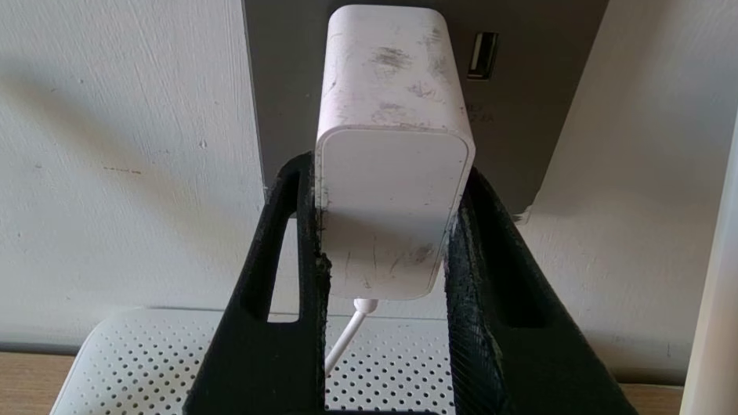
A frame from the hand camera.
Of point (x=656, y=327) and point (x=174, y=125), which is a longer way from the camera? Point (x=656, y=327), it's more distant.
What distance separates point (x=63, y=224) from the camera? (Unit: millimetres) 183 mm or so.
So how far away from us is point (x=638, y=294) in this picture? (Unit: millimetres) Its depth is about 196 mm.
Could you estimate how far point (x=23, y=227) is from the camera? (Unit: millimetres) Its depth is about 184 mm.
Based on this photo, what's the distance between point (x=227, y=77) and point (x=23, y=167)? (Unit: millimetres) approx 84 mm
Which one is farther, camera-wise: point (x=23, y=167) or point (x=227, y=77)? I think point (x=23, y=167).
